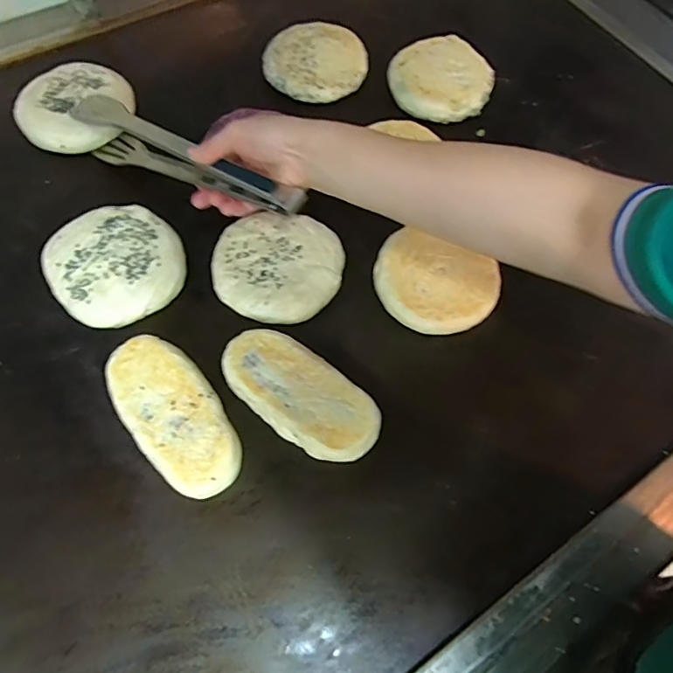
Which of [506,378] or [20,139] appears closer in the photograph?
[506,378]

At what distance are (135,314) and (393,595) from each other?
0.325 meters

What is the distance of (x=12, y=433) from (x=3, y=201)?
250mm

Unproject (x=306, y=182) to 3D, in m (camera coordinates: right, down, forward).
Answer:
(-0.026, -0.131, 0.430)

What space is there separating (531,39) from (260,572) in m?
0.719

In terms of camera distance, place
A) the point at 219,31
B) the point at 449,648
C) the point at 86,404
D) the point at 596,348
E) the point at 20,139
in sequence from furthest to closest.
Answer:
the point at 219,31 > the point at 20,139 > the point at 596,348 > the point at 86,404 > the point at 449,648

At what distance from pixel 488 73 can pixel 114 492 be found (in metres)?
0.602

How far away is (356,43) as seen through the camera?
2.024 feet

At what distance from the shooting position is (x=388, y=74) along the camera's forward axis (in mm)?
619

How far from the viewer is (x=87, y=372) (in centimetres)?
44.7

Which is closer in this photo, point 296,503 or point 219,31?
point 296,503

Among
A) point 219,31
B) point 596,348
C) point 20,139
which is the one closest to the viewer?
point 596,348

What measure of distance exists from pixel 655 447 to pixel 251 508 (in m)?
0.357

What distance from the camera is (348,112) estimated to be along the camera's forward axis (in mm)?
605

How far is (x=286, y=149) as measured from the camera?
41.9 centimetres

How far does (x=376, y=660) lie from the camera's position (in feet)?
1.213

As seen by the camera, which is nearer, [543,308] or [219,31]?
[543,308]

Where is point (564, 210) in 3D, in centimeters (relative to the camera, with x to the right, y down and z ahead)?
(14.7, -8.1, 32.5)

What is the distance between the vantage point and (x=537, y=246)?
343 millimetres

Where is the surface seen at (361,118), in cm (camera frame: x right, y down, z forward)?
(3.0, -26.0, 60.3)

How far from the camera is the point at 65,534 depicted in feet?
1.272

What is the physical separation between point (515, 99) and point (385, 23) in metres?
0.224

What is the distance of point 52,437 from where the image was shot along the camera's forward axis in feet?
1.383
